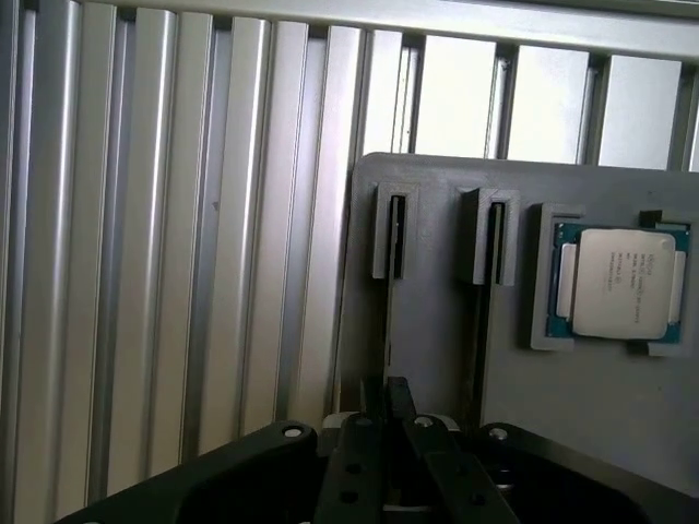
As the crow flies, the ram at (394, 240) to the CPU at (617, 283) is 0.09m.
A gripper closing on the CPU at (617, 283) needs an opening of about 0.05m.
